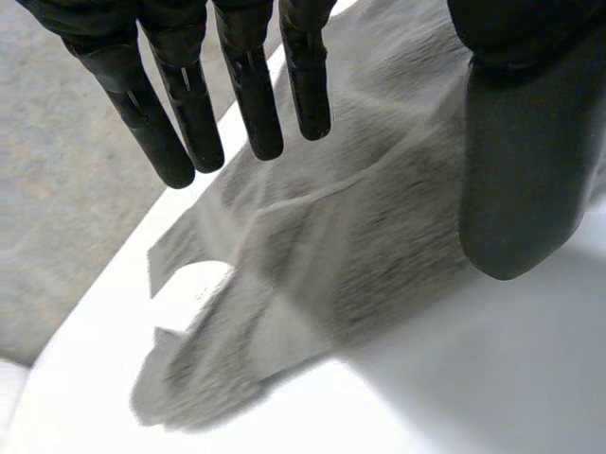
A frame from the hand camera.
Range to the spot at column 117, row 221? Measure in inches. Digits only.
24.6
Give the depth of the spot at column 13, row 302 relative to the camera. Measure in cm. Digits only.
57.9
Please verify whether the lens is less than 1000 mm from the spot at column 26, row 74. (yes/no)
Yes.
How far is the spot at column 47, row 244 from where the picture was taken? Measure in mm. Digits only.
584
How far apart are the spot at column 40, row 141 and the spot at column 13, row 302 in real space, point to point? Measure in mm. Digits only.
256
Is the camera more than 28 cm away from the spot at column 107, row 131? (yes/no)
Yes.
